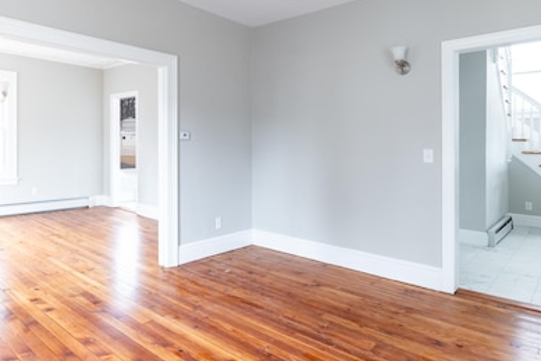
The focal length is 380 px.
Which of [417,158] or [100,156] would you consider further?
[100,156]

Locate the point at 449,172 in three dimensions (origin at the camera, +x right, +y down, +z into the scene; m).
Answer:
(1.51, -0.08, 3.45)

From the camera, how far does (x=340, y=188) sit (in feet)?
13.6

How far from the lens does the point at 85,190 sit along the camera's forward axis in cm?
716

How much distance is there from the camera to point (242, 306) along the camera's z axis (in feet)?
10.0

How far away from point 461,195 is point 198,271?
351cm

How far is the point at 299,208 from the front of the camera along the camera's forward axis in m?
4.46

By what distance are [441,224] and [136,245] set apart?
338 centimetres

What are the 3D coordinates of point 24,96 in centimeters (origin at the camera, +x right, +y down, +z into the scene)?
(-430, -146, 617)

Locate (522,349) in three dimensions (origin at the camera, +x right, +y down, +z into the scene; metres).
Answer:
(1.53, 1.03, 2.60)

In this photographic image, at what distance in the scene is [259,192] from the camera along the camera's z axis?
4.78m

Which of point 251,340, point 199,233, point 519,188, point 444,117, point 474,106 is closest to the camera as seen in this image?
point 251,340

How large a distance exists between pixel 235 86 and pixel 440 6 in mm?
2242

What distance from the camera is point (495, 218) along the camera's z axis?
555 cm

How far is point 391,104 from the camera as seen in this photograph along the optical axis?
3.73 m

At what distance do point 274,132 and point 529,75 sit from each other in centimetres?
650

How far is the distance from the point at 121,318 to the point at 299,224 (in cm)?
229

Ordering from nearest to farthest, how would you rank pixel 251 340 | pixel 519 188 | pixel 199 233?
1. pixel 251 340
2. pixel 199 233
3. pixel 519 188

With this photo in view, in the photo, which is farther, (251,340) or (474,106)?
(474,106)

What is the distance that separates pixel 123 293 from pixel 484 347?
8.65 ft

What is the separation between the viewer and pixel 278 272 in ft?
12.7

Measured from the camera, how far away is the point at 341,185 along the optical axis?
4120mm

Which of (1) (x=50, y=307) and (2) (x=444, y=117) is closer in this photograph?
(1) (x=50, y=307)
